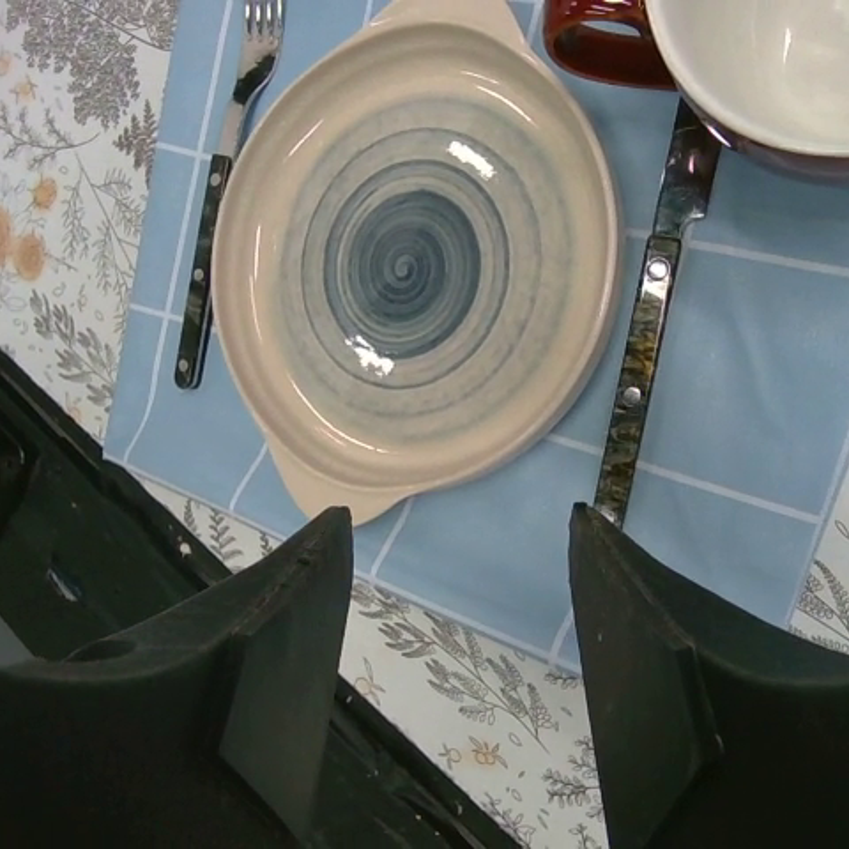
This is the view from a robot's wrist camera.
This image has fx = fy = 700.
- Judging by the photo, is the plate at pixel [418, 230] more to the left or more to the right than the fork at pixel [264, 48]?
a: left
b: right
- b
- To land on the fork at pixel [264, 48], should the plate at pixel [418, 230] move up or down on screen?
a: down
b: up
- b
